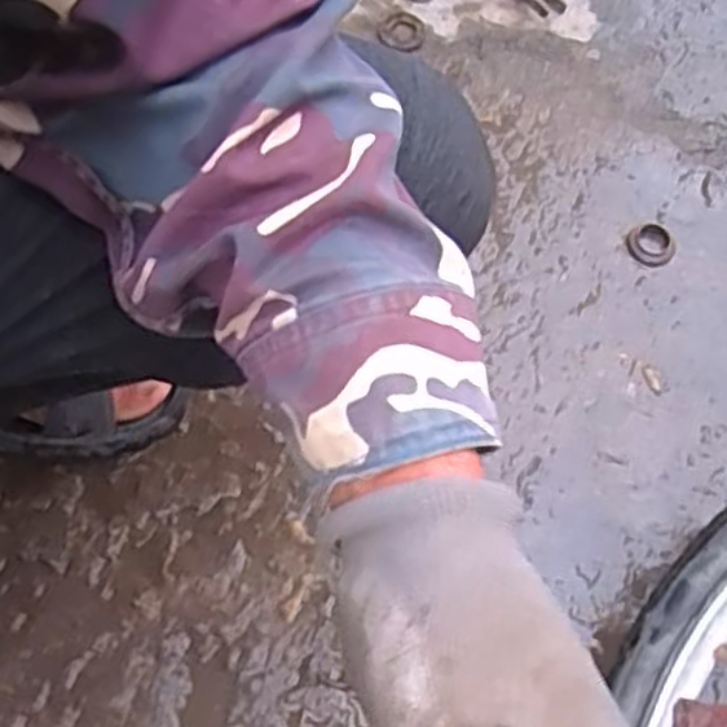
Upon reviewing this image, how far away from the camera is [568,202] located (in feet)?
2.545

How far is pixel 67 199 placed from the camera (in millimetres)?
376

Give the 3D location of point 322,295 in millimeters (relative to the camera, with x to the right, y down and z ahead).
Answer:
(-13, -23, 298)

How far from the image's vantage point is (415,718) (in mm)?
243

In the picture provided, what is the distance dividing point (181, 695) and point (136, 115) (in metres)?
0.438

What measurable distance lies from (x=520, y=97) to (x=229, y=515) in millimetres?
444

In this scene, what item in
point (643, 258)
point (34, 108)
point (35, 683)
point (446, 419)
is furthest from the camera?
point (643, 258)

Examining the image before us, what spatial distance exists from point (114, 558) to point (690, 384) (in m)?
0.440

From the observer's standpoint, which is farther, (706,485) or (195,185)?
(706,485)

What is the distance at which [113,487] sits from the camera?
0.694 m

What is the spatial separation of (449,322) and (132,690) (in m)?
0.434

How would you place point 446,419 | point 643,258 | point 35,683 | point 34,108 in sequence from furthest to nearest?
point 643,258 > point 35,683 > point 34,108 > point 446,419

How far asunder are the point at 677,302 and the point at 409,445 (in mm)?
515

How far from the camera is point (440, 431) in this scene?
284 mm

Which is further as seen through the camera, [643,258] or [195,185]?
[643,258]

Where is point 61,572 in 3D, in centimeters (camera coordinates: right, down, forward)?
(-20.0, 13.5, 67.4)

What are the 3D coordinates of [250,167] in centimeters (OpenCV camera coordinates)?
(-3.7, -6.6, 30.2)

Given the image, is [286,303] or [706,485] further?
[706,485]

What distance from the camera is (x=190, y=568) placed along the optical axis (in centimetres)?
67.2

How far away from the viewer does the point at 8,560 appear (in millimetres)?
677

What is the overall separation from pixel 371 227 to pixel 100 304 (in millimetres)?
155

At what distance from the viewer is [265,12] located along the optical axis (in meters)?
0.311

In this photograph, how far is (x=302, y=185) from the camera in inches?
11.81
